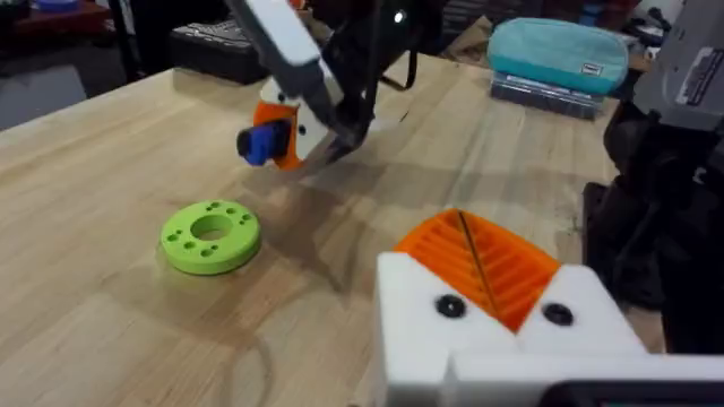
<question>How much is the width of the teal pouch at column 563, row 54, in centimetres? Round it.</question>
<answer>12</answer>
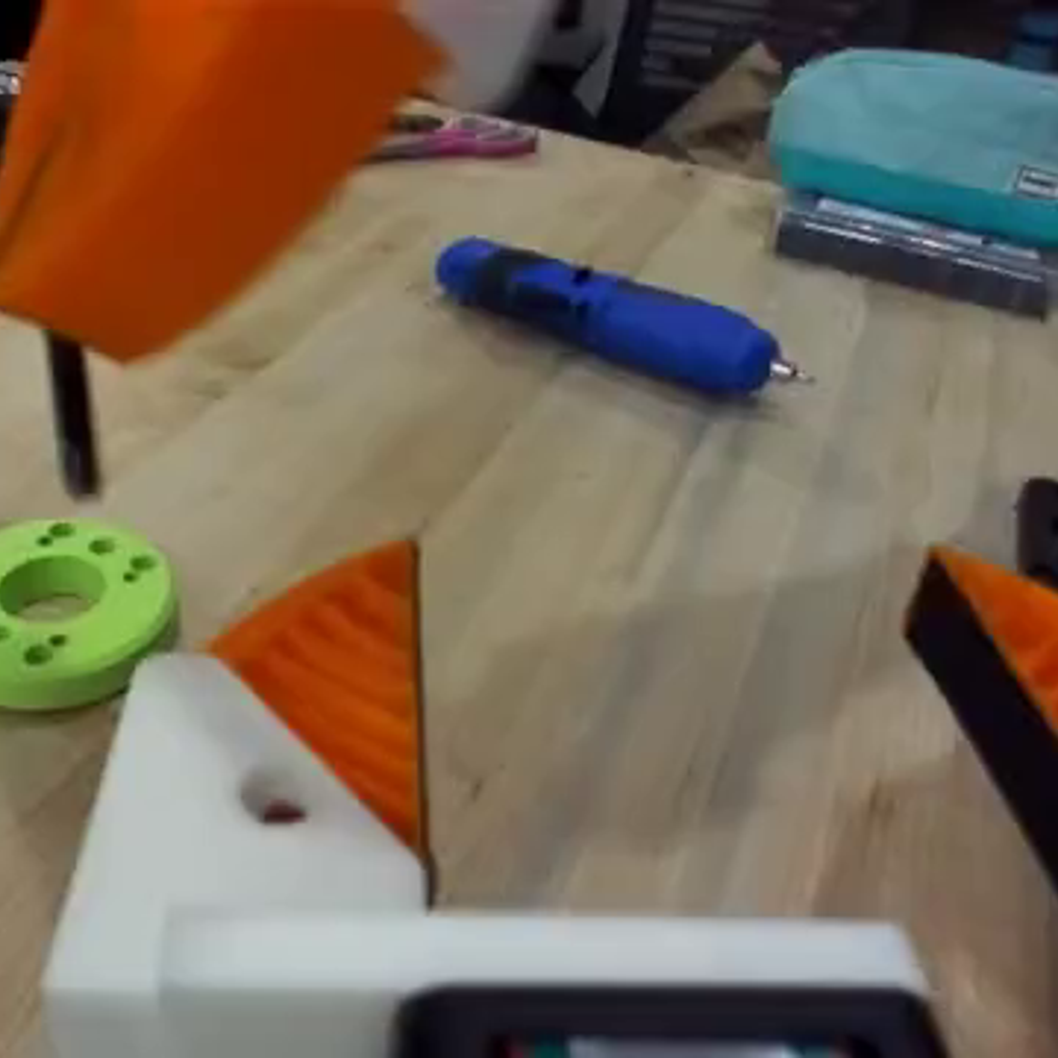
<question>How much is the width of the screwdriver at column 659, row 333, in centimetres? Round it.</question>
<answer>4</answer>
